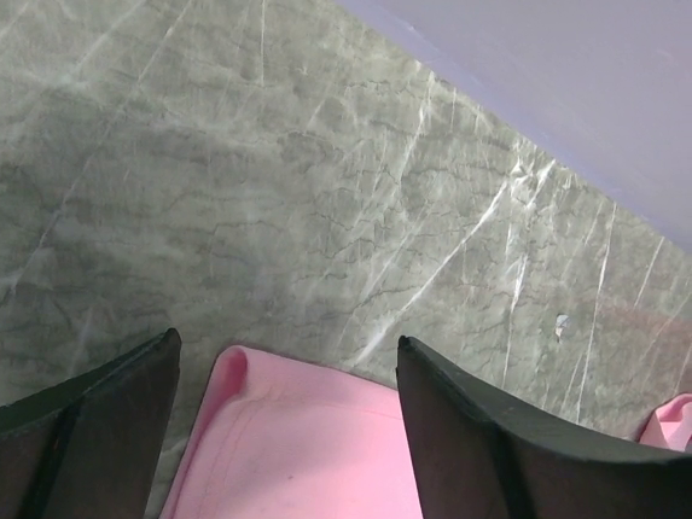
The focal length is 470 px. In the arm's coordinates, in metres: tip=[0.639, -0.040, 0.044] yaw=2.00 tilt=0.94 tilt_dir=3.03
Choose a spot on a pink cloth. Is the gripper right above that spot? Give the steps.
Pink cloth: pixel (296, 483)
Spot straight below the gripper: (248, 330)
Gap right in the picture ~ 0.024 m
Gap up in the picture ~ -0.066 m
Picture right, in the arm's axes = (cos(yaw), sin(yaw)) = (cos(2.00), sin(2.00)) = (-0.416, 0.909)
Picture up, in the arm's axes = (-sin(yaw), cos(yaw)) = (-0.909, -0.416)
Move = gap right * picture right + gap up * picture up = 0.024 * (-0.416, 0.909) + (-0.066) * (-0.909, -0.416) = (0.050, 0.049) m
Goal = tip + move = (0.639, -0.040) + (0.050, 0.049) = (0.689, 0.009) m
Distance to move = sqrt(0.050**2 + 0.049**2) = 0.070 m
Lined up (within 0.02 m)? 0.070 >= 0.02, so no
